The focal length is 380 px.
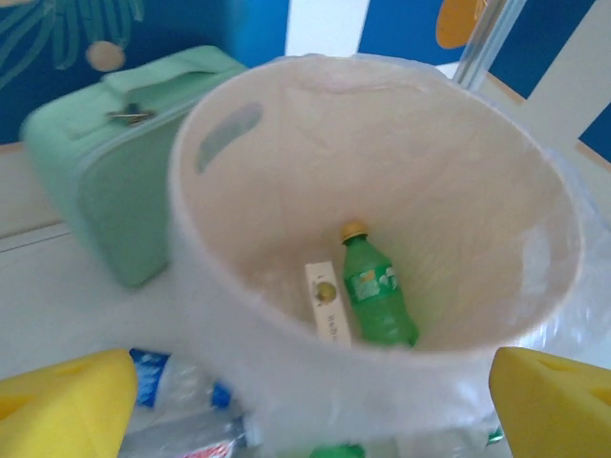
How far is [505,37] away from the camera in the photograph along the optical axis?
2.153 ft

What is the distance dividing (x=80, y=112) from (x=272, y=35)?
270mm

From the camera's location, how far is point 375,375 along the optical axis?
16.6 centimetres

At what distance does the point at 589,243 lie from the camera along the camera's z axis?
0.220 metres

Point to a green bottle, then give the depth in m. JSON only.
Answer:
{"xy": [377, 291], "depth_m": 0.407}

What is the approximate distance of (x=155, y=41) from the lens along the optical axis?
42.7 cm

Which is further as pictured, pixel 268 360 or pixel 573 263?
pixel 573 263

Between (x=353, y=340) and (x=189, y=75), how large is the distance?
331 millimetres

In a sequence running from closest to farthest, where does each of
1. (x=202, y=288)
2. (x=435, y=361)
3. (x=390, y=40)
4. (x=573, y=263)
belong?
(x=435, y=361)
(x=202, y=288)
(x=573, y=263)
(x=390, y=40)

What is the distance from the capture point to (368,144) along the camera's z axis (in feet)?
1.240

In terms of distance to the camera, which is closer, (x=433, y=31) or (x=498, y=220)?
(x=498, y=220)

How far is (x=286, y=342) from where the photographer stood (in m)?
0.169

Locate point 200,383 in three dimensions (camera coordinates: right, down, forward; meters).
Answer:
(-0.109, 0.159, 0.385)

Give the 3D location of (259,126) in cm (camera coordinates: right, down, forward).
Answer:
(-4.1, -8.9, 32.9)

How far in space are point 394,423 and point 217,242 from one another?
21.5cm

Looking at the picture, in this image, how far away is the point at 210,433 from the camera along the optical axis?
35.0cm

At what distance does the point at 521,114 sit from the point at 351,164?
459 mm

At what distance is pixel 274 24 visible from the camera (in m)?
0.481
